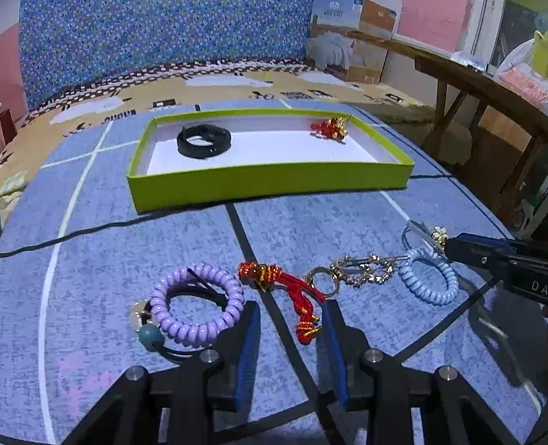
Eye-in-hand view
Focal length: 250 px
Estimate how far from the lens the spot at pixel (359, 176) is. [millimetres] 229 millimetres
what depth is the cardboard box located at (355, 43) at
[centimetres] 101.1 centimetres
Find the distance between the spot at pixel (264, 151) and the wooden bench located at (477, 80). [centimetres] 48.8 centimetres
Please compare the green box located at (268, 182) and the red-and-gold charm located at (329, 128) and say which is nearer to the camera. the green box
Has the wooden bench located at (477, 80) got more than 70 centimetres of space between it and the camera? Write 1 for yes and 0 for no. 0
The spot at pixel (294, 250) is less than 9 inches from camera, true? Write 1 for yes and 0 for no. 1
